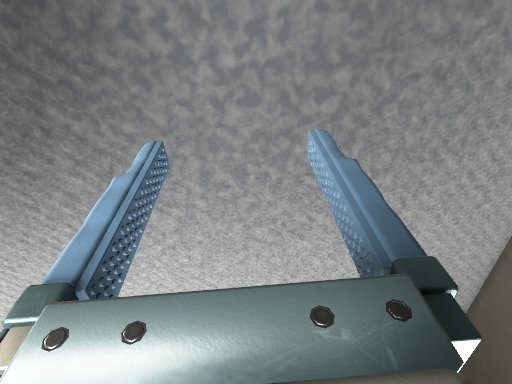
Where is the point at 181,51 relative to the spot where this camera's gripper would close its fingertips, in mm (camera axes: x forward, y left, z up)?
(658, 203, 378)

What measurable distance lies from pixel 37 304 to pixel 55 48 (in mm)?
987

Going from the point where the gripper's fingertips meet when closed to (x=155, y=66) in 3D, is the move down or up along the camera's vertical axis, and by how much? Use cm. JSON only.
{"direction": "up", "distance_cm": 34.3}

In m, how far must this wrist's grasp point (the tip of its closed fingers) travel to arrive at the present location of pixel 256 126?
0.819

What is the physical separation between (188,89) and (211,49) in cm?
13.6

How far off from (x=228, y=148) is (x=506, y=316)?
155.0cm

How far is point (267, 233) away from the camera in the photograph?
123.1cm

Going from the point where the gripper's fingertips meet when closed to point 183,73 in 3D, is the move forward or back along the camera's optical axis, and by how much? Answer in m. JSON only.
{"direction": "forward", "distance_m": 0.691}

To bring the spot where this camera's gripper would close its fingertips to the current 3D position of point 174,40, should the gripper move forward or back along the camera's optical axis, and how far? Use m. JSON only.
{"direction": "forward", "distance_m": 0.642}

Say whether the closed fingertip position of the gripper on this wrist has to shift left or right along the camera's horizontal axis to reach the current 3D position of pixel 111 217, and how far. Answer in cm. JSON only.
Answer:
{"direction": "left", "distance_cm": 4.1}

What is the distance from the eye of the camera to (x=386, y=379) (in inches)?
1.84

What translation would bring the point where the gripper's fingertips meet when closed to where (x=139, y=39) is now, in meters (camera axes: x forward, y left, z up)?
(0.636, 0.314, 0.400)

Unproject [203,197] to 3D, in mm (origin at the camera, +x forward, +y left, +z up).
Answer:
(1109, 202, -21)

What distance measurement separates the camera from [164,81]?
0.867 metres

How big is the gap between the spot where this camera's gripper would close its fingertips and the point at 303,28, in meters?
0.790

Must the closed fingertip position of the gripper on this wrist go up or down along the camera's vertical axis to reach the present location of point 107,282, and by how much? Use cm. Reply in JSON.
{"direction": "down", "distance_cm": 5.3}

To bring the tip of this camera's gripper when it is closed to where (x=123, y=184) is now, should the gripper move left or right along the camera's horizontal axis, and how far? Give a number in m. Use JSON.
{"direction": "left", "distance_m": 0.046}

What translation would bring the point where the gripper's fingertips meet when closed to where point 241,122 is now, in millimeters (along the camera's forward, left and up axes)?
(785, 37, 205)

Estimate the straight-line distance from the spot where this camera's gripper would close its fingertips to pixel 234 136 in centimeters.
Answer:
83.0

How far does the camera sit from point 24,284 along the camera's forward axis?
52.09 inches
